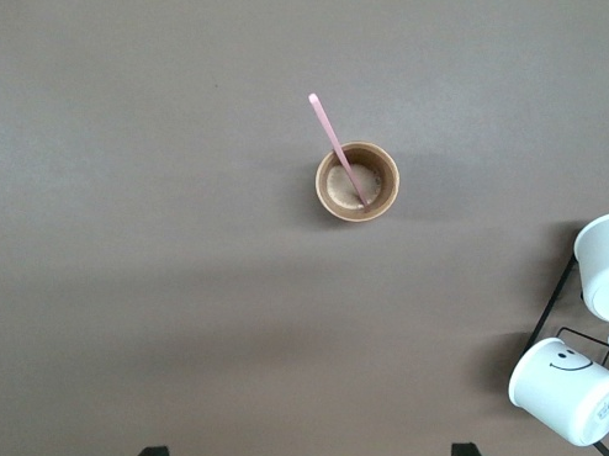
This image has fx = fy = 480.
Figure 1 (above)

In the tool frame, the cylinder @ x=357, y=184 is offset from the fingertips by 3 centimeters to the right, 12 centimeters up and 43 centimeters forward.
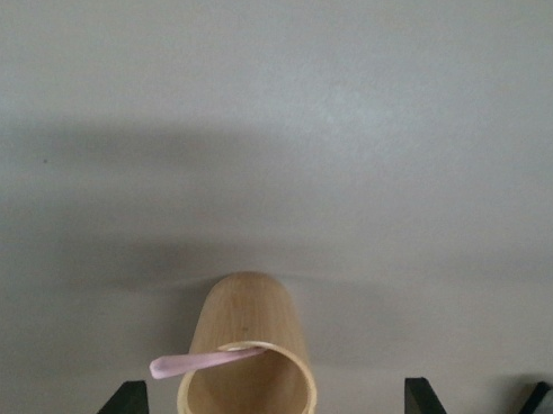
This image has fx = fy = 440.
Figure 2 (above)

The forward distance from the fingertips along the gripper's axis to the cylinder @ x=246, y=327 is 10 centimeters.
